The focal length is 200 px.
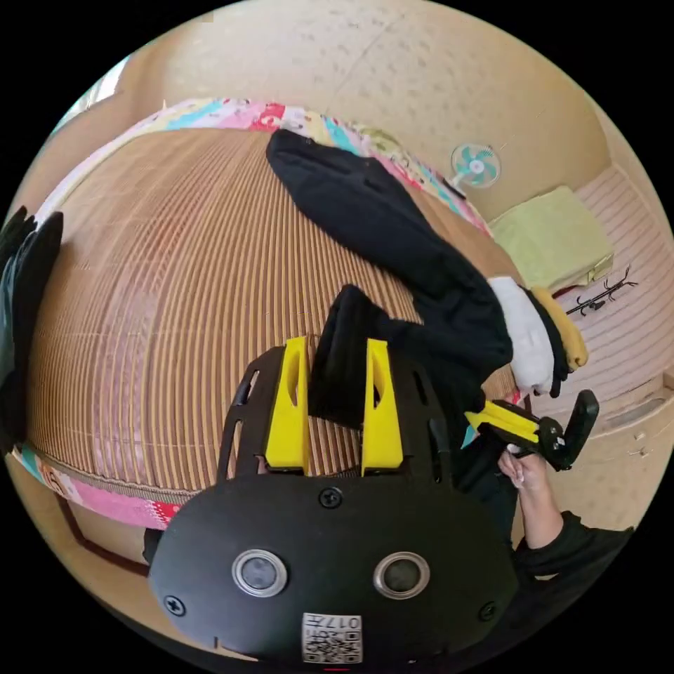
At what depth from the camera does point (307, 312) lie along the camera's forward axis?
0.206 m

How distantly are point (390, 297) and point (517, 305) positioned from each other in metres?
0.506

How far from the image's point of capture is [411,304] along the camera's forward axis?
29.2cm

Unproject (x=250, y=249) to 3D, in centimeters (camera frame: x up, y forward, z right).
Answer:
(11.4, 20.7, -10.6)

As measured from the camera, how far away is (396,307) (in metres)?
0.274

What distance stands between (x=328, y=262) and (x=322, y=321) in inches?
3.76

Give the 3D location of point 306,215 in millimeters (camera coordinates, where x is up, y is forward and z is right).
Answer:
(207, 275, -53)

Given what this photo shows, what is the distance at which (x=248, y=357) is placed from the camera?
0.162 metres

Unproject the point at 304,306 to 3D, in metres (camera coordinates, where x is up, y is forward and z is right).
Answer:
(0.041, 0.208, -0.038)

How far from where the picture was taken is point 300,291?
0.213 meters

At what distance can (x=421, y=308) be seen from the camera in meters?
0.292

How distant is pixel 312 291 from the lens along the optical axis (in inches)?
8.69

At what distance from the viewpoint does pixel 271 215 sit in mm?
244

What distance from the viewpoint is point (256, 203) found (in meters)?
0.244
